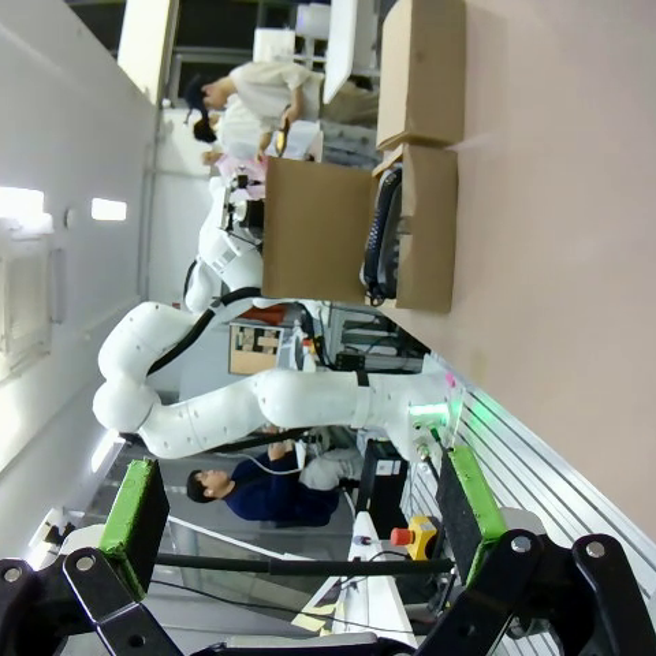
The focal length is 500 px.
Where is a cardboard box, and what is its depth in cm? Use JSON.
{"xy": [317, 204], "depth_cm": 90.5}
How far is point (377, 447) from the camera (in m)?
2.38
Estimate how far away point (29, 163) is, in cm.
283.4
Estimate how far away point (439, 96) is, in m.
0.64
